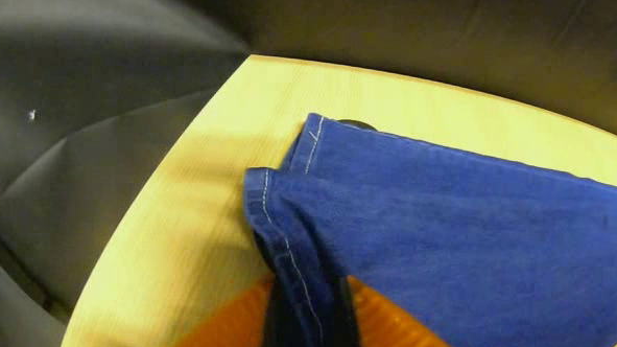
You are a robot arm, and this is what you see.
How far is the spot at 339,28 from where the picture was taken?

~28.0cm

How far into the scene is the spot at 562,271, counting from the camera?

~17.2cm

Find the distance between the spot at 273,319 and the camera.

~11.0cm

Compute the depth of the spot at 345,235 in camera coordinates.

~17.2cm

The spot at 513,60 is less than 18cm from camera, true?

No

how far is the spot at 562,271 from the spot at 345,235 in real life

~16.0cm

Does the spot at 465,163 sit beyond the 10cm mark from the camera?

Yes

